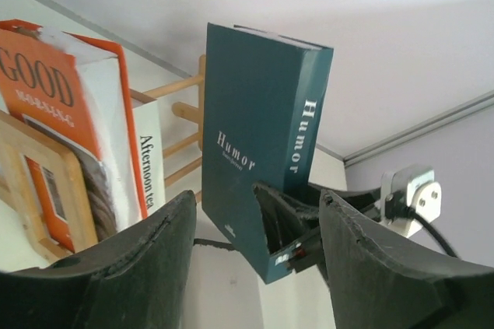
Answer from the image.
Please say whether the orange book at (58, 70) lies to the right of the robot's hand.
no
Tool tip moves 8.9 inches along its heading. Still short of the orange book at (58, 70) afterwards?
no
